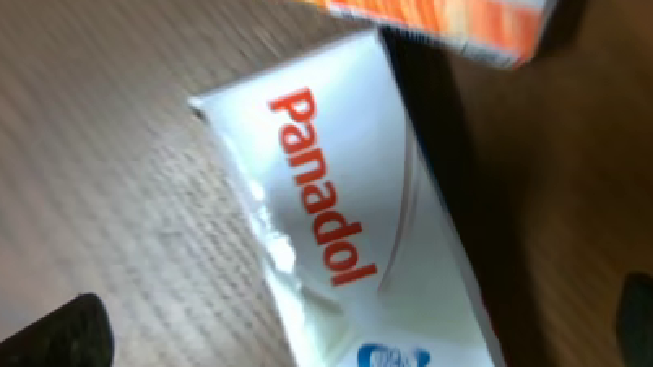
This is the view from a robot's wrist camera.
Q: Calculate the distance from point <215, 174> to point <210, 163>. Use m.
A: 0.004 m.
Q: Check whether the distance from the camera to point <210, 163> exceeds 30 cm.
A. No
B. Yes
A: A
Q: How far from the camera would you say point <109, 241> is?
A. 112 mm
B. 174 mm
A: B
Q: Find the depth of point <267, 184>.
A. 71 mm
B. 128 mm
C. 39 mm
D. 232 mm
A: B
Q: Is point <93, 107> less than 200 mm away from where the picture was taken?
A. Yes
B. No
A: A
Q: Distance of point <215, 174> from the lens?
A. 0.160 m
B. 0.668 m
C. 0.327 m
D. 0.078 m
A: A
